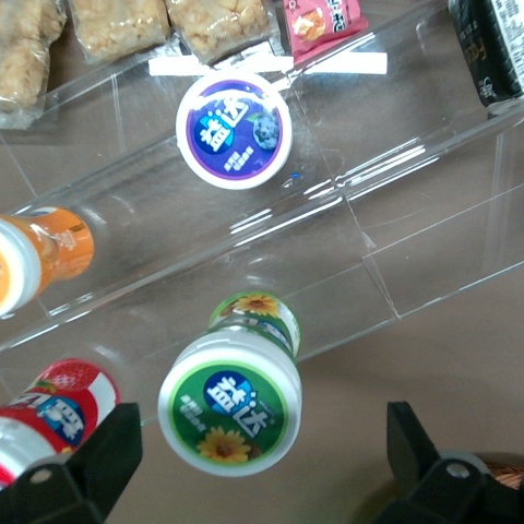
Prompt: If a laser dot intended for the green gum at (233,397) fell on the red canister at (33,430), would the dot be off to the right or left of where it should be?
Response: Left

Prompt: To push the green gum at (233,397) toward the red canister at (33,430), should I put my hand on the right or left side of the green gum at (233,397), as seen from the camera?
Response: Right

